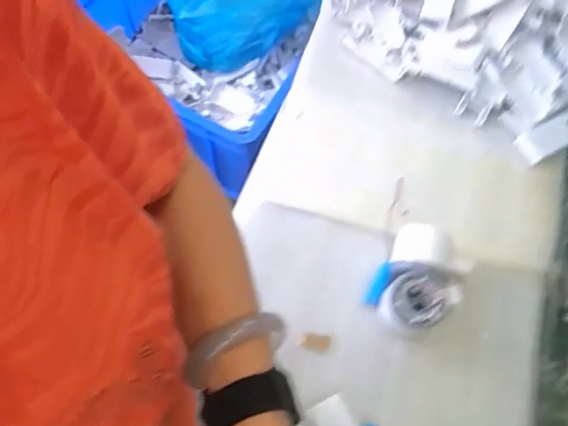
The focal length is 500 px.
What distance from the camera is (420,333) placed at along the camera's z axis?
1.762ft

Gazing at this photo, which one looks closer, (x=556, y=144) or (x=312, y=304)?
(x=312, y=304)

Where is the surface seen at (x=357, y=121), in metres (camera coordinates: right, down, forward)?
(0.095, -0.118, 0.645)

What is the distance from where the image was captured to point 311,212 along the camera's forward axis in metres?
0.587

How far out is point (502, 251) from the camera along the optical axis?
0.575 m

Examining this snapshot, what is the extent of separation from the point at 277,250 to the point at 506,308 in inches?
10.10

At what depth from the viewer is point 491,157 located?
629 mm

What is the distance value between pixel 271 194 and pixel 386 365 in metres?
0.227

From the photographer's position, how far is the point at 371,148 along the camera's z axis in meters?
0.629

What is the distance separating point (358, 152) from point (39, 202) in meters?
0.487

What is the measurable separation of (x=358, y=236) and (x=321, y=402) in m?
0.182

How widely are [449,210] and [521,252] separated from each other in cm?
9.0

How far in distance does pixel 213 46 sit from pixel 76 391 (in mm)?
758

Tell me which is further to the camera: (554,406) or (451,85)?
(451,85)

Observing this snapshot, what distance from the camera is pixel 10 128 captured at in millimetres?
170

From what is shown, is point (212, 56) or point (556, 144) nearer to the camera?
point (556, 144)

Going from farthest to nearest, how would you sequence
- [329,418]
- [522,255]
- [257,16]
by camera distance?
[257,16] → [522,255] → [329,418]

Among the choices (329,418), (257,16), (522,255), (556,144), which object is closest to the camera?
(329,418)

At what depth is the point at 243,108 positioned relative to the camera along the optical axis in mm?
815

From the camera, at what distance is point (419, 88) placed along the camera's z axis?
0.664 m

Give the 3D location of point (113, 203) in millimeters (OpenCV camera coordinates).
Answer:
(-75, -4, 219)

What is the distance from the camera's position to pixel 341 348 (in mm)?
537

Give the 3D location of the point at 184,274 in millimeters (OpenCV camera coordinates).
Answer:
(-64, 40, 322)
